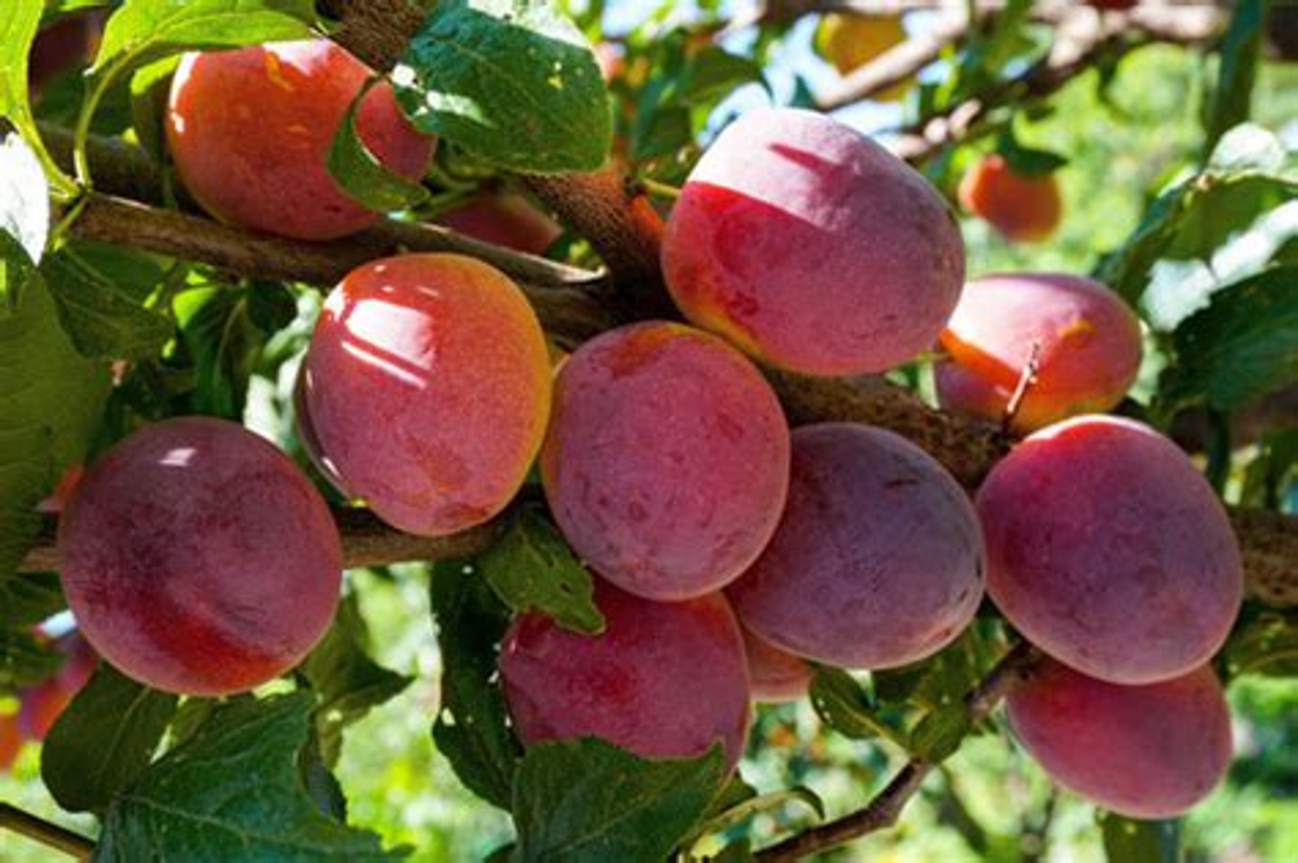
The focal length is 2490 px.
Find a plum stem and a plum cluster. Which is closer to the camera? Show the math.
Plum stem: pixel (1022, 387), depth ≈ 47.7 cm
Plum cluster: pixel (685, 461), depth ≈ 40.9 cm
Comparison: 40.9 < 47.7
Closer: plum cluster
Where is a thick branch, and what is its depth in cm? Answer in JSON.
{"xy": [340, 256], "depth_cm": 43.3}
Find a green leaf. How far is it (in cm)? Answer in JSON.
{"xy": [472, 683], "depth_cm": 44.5}
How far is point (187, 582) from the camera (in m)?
0.404
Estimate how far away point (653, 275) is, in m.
0.440
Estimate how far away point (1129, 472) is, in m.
0.464
